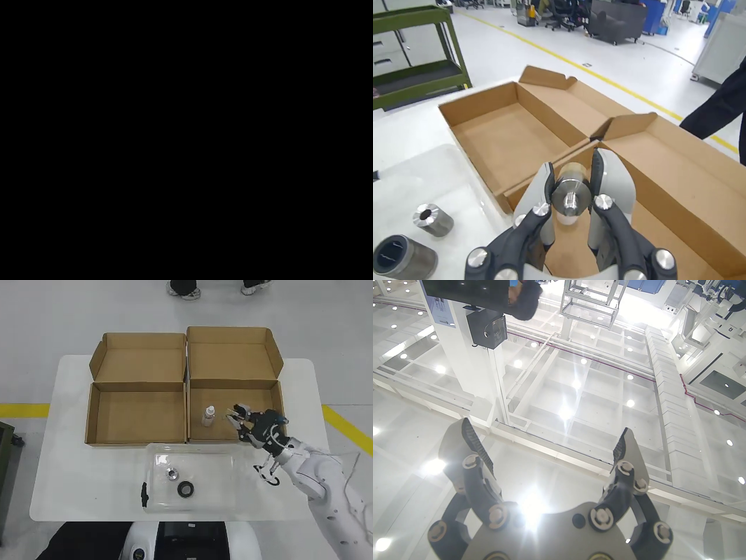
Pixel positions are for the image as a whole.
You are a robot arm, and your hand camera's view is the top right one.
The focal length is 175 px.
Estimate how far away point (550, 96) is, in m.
0.496
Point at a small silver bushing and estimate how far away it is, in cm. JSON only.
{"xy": [432, 219], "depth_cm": 25.3}
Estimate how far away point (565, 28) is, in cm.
358.4
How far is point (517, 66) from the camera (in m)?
2.093
